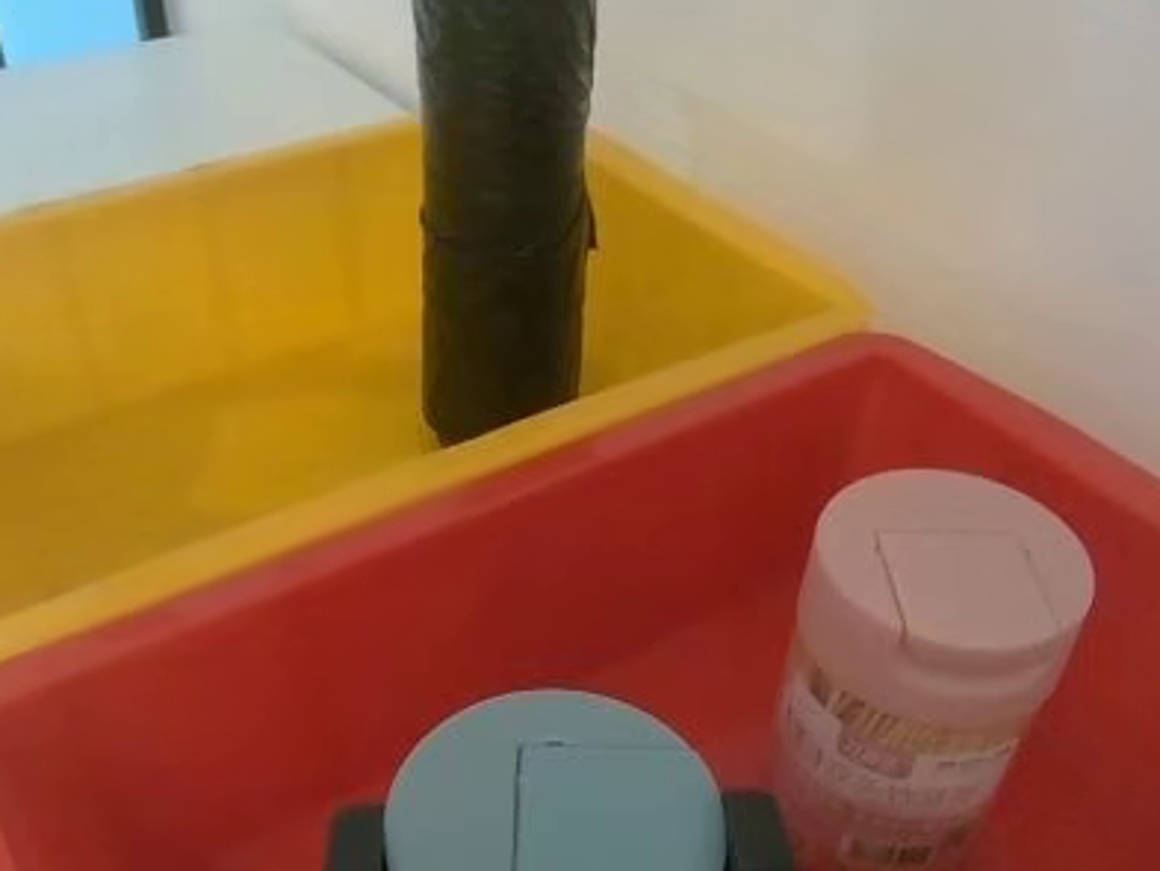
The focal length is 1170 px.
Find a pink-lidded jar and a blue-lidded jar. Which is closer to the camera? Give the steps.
Pink-lidded jar: pixel (931, 668), depth ≈ 19.6 cm
Blue-lidded jar: pixel (547, 866), depth ≈ 16.3 cm
Depths: 16.3 < 19.6
Answer: blue-lidded jar
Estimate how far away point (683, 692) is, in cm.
28.7
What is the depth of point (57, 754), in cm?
20.8
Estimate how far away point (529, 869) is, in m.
0.162
